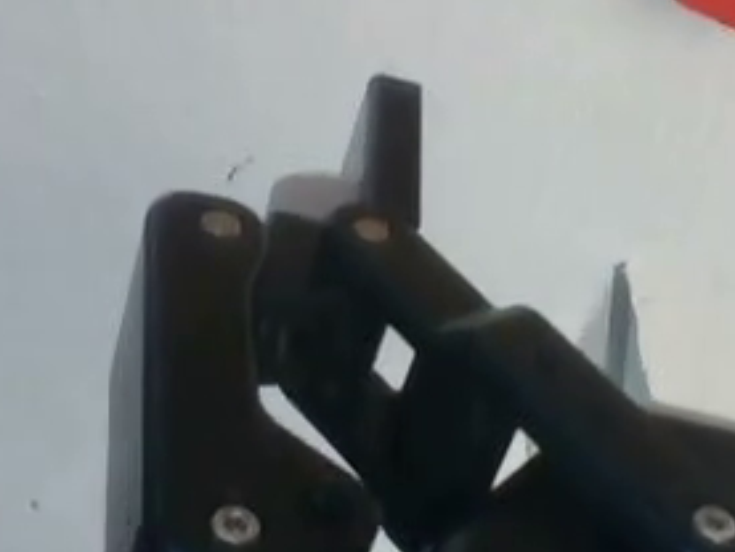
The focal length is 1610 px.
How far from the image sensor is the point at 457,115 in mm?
597

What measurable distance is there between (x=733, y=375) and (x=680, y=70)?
0.529 ft

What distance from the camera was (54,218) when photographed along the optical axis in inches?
24.78

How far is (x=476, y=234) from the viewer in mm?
635

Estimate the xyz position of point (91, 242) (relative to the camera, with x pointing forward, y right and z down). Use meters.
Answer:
(0.638, -0.106, -0.012)

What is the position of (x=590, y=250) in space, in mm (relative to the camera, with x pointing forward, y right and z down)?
(640, 88, -10)

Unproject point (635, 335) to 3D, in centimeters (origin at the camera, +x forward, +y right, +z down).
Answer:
(66.1, 11.1, 2.4)

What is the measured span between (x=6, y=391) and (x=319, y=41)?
220 mm

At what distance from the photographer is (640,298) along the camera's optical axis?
25.85 inches

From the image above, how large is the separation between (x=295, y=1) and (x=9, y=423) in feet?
0.802

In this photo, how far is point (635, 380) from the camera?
677mm

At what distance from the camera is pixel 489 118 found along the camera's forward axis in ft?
1.962

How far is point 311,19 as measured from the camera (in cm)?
57.2

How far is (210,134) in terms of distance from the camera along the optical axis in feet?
1.981

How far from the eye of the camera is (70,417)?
2.303 feet
